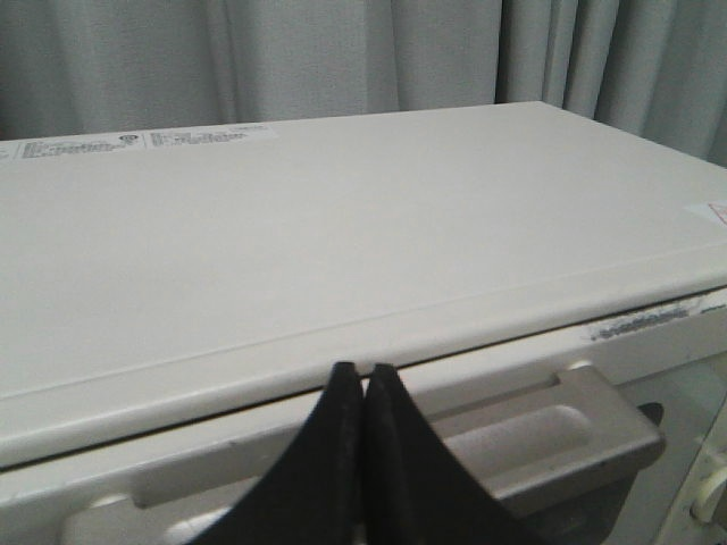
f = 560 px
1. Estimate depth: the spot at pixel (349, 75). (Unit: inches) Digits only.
15.9
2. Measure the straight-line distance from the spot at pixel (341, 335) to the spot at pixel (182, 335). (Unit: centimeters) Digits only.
3.8
